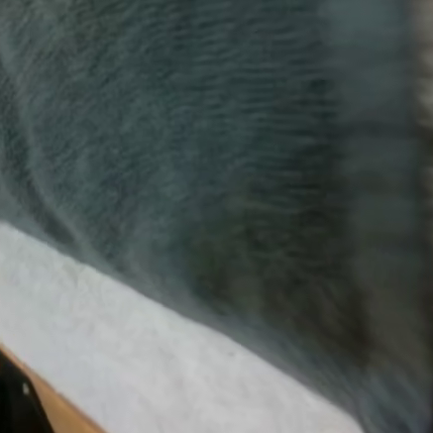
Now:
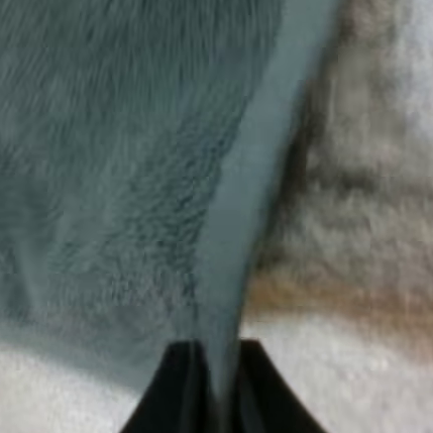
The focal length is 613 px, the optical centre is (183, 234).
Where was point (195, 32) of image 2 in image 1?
out of view
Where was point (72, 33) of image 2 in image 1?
out of view
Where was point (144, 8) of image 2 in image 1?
out of view
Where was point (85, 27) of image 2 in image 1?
out of view
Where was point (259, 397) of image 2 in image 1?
on the gripper
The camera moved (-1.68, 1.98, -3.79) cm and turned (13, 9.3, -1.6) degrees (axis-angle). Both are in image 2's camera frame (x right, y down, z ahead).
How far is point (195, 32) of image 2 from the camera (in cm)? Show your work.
In image 1: out of view, so can't triangulate
Estimated depth: about 12.1 cm
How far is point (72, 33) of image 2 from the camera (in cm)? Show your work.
In image 1: out of view, so can't triangulate
Estimated depth: about 14.3 cm
